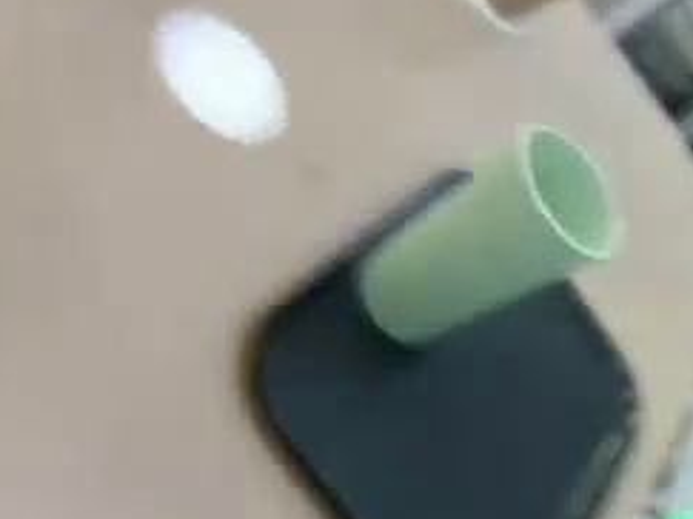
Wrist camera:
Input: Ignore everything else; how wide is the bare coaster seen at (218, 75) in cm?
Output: 11.2
